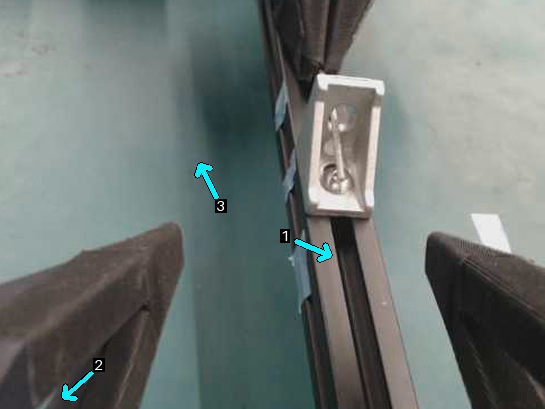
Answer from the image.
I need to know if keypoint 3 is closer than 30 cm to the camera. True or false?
true
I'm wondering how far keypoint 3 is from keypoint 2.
about 13.3 cm
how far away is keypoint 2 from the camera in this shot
about 12.6 cm
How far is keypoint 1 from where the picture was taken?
about 18.8 cm
